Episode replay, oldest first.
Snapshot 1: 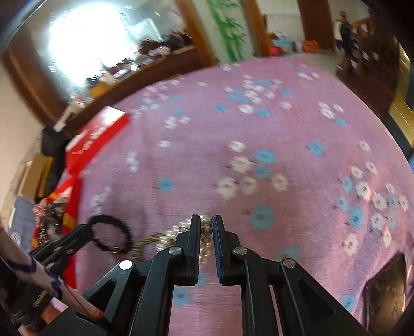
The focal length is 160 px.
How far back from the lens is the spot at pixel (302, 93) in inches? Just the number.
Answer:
9.4
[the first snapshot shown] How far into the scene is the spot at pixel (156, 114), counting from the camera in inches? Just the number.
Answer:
14.1
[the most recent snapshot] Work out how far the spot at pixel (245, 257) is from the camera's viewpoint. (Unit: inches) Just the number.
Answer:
2.9
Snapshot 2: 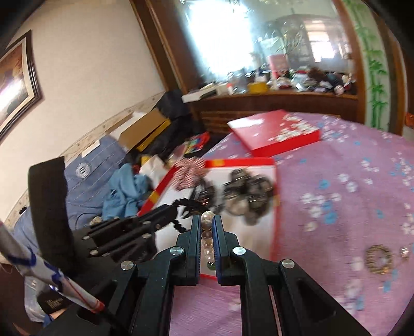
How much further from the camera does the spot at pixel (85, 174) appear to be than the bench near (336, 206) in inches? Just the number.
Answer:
30.5
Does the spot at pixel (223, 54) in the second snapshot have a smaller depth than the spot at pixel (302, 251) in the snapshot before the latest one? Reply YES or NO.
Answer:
NO.
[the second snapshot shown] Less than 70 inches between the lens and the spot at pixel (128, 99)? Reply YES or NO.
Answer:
YES.
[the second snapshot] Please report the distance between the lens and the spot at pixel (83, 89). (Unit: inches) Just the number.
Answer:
38.0
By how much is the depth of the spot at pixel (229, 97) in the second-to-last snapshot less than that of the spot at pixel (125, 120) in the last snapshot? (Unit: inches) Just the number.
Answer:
39.0
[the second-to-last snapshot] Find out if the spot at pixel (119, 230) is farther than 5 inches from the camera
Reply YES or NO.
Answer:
YES.
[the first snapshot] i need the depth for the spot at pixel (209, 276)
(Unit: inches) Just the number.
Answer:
5.2
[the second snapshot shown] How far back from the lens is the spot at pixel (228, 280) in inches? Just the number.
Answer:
2.6
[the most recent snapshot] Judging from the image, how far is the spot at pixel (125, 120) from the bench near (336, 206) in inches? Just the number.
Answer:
61.9
